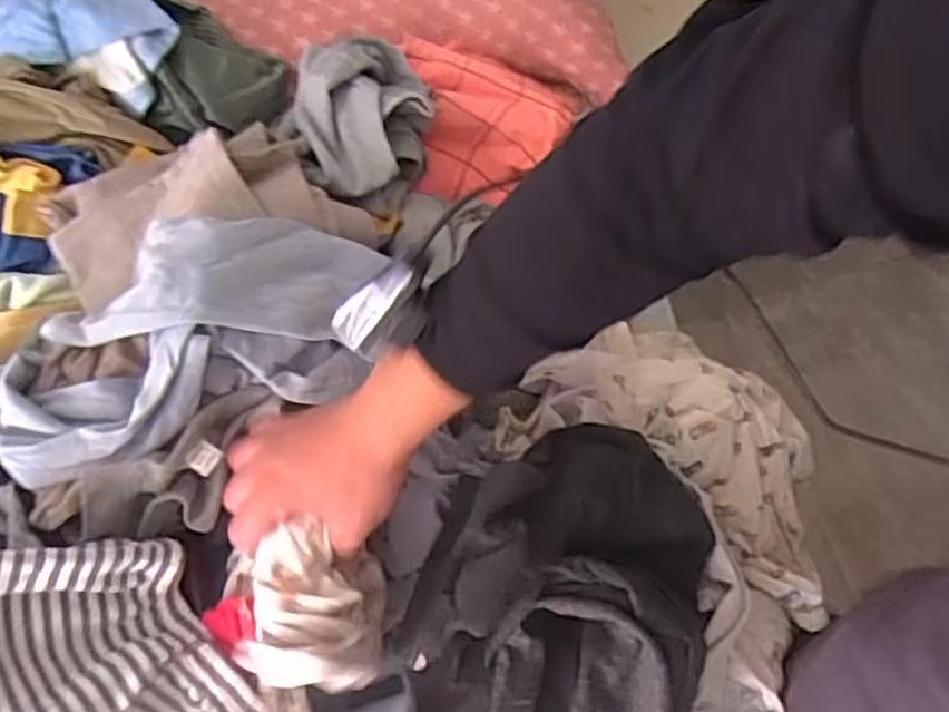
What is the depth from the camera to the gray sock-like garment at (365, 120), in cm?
79.3
